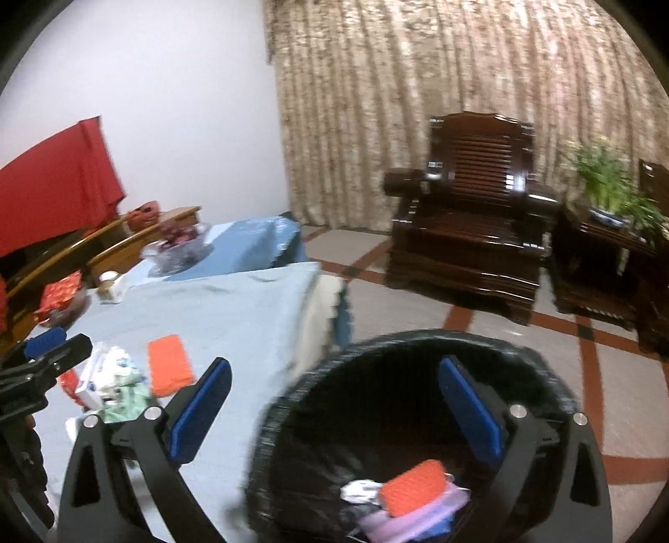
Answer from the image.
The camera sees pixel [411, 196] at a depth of 119 centimeters.
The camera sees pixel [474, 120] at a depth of 122 centimeters.
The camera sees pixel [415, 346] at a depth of 30 centimeters.
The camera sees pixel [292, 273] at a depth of 49 centimeters.
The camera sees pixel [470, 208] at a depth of 141 centimeters.
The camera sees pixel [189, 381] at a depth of 30 centimeters.
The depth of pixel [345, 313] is 60 centimeters.
